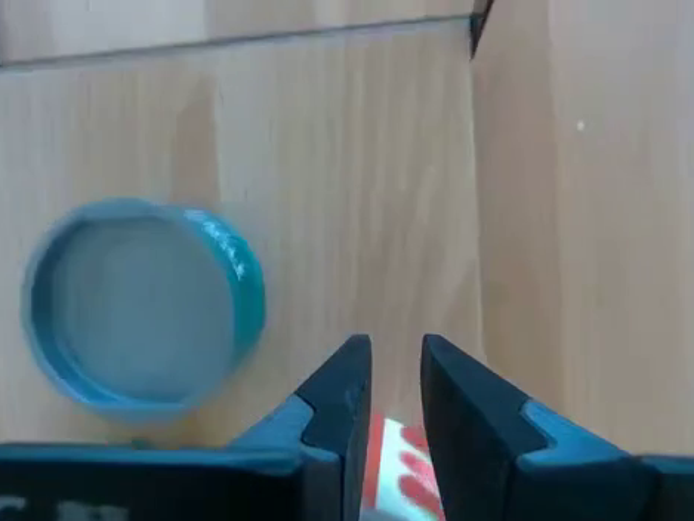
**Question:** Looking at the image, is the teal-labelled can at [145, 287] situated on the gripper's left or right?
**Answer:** left

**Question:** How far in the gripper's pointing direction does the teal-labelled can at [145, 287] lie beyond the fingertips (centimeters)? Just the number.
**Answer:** 4.6

